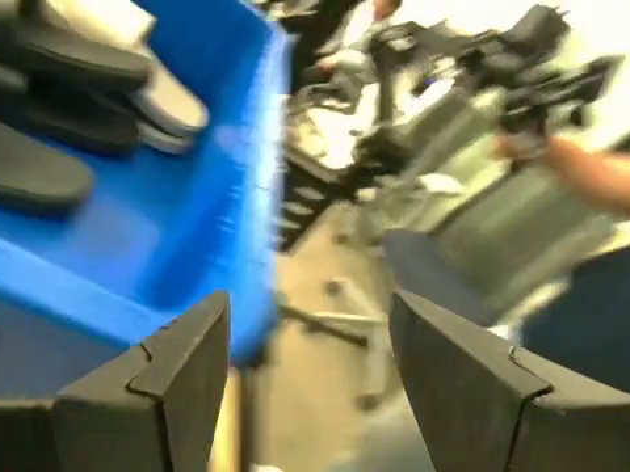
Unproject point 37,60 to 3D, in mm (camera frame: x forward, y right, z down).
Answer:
(384, -265, -168)

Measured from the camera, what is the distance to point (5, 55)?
1.230ft

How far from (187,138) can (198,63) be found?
11.2cm

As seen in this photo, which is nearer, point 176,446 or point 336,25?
point 176,446

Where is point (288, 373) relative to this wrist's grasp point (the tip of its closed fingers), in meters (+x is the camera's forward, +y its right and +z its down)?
(1.500, -0.105, 0.502)

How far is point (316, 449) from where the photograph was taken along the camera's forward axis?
144.7 centimetres

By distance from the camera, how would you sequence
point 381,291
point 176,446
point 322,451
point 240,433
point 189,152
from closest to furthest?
point 176,446
point 240,433
point 189,152
point 322,451
point 381,291

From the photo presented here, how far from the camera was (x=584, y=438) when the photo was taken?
0.168 feet

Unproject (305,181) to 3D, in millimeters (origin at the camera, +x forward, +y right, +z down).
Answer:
(850, -21, -108)

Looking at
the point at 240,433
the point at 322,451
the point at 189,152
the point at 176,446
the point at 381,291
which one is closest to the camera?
the point at 176,446

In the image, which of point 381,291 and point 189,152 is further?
point 381,291

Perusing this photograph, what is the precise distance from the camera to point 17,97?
1.300 feet

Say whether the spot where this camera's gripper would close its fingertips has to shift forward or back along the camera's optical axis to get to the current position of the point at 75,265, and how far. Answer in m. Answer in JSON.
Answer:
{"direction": "forward", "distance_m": 0.250}

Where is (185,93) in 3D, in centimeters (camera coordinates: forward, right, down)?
(56.0, -17.4, -19.2)

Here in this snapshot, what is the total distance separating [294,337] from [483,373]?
68.87 inches

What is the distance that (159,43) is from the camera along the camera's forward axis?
557 mm

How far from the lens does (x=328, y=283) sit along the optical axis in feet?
7.23

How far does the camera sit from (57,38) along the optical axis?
40.1 cm

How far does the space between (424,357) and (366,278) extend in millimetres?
2410

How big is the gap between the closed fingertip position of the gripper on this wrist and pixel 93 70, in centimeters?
41.2

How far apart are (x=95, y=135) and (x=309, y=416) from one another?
52.58 inches

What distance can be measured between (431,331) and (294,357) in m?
1.67

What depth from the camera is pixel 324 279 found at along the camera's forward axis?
2.23 metres

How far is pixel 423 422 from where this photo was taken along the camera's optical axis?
9.0cm

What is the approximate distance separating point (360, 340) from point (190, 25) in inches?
66.14

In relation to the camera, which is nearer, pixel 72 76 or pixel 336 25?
pixel 72 76

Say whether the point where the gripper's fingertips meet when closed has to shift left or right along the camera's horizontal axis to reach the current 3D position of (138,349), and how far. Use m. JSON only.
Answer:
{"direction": "left", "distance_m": 0.031}
